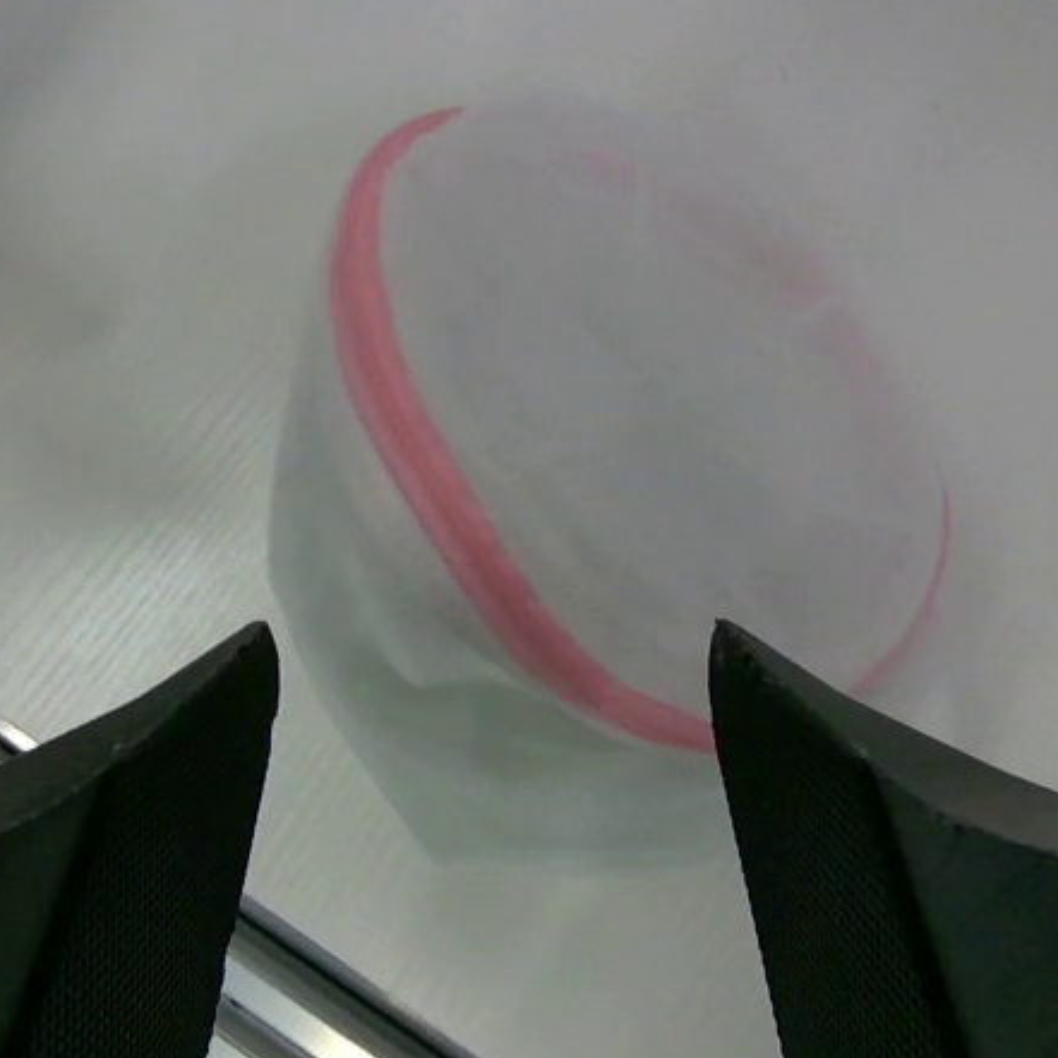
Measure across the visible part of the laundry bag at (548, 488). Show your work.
True span ~ 19.1 cm
Opposite edges: (305, 659), (834, 289)
Span in the image = sqrt((834 - 305)**2 + (659 - 289)**2) = 646 px
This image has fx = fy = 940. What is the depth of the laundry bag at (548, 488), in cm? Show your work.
Depth = focal length * true span / span in the image = 940 * 19.1 / 646 = 27.8 cm
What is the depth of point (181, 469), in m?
0.267
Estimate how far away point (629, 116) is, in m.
0.287
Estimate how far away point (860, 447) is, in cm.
27.8
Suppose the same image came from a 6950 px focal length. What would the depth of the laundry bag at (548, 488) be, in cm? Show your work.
Depth = focal length * true span / span in the image = 6950 * 19.1 / 646 = 205.5 cm
